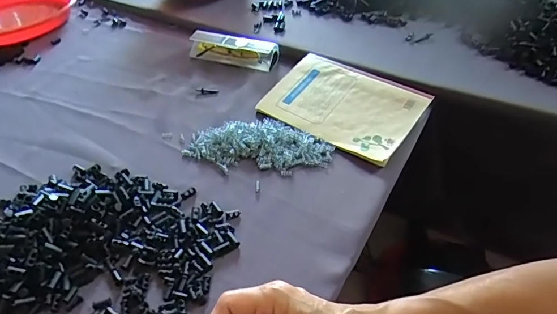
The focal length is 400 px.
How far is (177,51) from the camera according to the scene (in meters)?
0.738

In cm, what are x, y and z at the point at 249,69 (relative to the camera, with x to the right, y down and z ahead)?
(-4.9, -14.5, 67.3)

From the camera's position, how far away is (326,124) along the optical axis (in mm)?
561

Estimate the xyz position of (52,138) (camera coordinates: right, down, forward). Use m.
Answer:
(-0.329, -0.028, 0.589)

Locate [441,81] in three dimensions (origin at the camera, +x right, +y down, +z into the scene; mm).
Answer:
(280, -129, 695)

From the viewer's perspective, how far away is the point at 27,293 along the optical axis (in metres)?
0.388

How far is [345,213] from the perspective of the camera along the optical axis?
455 mm

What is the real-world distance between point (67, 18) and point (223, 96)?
49.3 centimetres

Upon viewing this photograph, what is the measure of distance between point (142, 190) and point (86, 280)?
0.389ft

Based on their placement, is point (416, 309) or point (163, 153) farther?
point (163, 153)

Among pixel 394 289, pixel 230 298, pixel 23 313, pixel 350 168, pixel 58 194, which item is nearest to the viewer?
pixel 230 298

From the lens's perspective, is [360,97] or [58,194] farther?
[360,97]

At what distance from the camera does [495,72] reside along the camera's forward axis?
2.074ft

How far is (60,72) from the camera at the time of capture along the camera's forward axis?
714 mm

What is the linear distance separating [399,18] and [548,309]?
1.852ft

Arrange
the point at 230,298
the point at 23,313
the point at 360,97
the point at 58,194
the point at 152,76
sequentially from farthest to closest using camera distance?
the point at 152,76
the point at 360,97
the point at 58,194
the point at 23,313
the point at 230,298

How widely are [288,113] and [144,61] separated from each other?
312mm

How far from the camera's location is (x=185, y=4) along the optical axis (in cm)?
83.1

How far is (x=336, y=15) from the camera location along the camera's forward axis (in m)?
0.767

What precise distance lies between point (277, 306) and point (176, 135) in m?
0.345

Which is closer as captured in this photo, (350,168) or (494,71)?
(350,168)

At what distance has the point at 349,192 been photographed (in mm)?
476

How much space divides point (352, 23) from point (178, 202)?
0.483 meters
